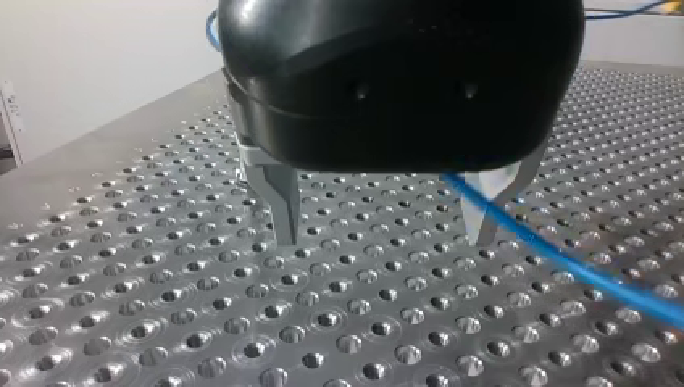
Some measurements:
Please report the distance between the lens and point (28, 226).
That's 226 millimeters.
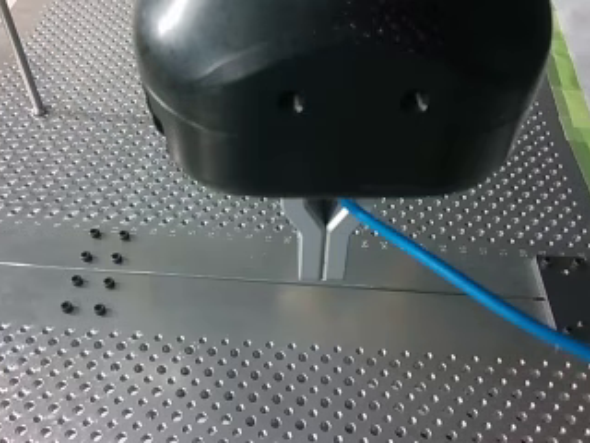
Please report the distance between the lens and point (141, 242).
That's 566 millimeters.
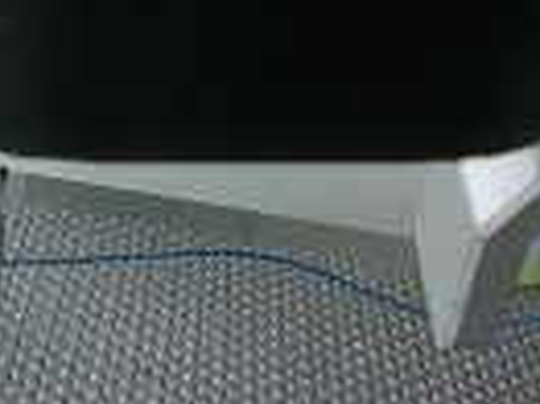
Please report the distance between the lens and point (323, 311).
That's 936 millimeters.
